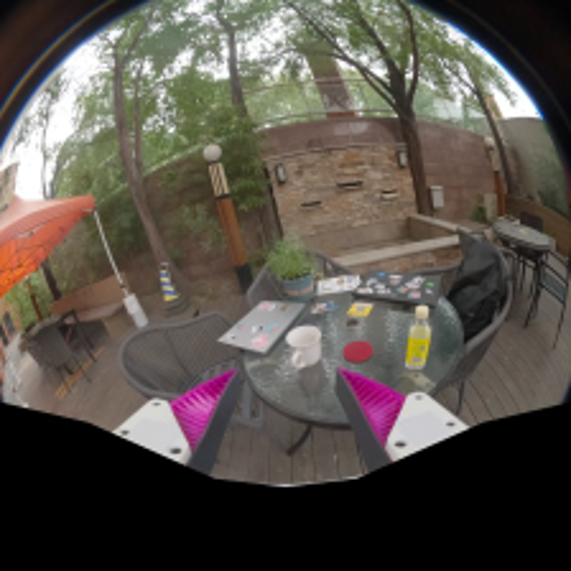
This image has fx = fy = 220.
Q: Is it the case that pixel <302, 261> is closer to the camera than pixel <416, 243>?
A: Yep.
Q: Is it the case that pixel <189, 363> is closer to the camera than pixel <317, 195>?
A: Yep.
Q: Is it the case that pixel <284, 421> is closer to the camera than pixel <330, 460>?
A: Nope.
Q: Tell me how far into the scene pixel <312, 472> sits, measured from the camera.
A: Roughly 0.910 meters.
Q: Give me the direct distance from pixel <302, 261> to pixel <416, 243>.
A: Roughly 1.892 meters.
